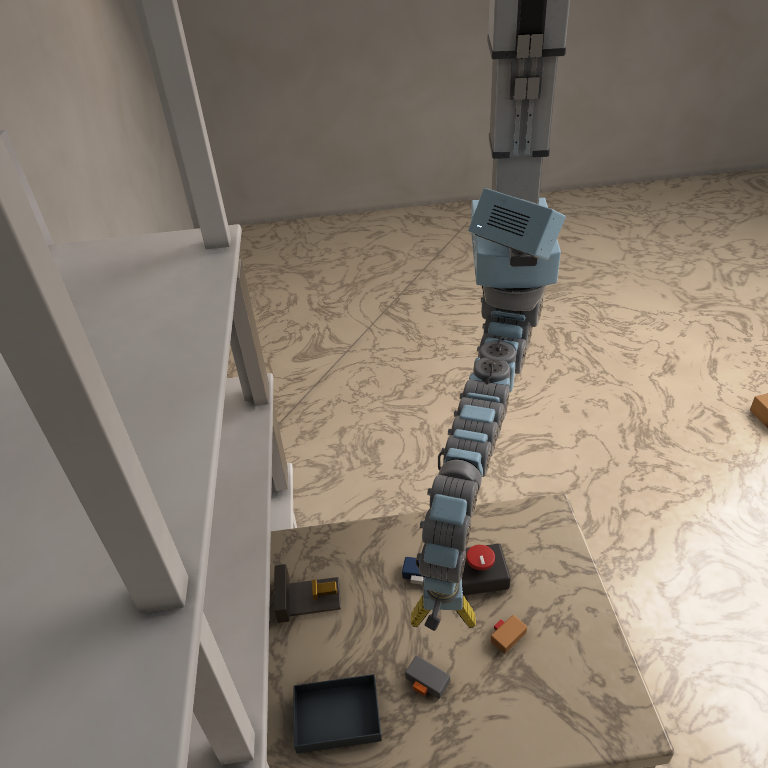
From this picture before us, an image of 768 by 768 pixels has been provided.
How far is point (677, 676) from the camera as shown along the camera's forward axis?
2.269m

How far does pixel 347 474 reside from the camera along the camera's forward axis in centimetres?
305.5

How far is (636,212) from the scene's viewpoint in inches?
188.76

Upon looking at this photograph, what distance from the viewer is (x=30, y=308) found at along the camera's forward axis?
0.594 metres

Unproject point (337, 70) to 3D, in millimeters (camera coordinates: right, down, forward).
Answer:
(-303, -2043, 4416)

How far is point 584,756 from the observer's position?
4.512 ft

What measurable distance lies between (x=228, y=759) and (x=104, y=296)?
0.986 metres

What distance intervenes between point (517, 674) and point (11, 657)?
1053 millimetres

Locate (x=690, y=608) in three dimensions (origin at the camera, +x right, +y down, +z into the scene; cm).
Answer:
(111.0, 81.3, 245.4)

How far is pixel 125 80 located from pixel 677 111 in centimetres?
372.0

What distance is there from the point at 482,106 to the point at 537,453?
2736 millimetres

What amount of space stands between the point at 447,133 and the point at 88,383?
14.826ft

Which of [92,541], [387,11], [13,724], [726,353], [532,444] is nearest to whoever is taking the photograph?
[13,724]

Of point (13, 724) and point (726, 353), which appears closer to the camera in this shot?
point (13, 724)

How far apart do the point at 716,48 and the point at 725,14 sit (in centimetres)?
20.7

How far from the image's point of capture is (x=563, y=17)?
137.3 cm

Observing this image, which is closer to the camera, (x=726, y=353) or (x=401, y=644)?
(x=401, y=644)

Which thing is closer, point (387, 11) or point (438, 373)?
point (438, 373)

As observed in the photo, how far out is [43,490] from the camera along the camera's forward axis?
42.53 inches

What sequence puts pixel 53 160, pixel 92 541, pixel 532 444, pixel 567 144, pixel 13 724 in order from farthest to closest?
1. pixel 567 144
2. pixel 532 444
3. pixel 53 160
4. pixel 92 541
5. pixel 13 724

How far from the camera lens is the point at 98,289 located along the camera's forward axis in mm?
1549

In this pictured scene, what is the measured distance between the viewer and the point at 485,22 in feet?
14.218

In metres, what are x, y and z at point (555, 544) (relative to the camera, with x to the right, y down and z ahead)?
(0.448, 0.419, 1.771)
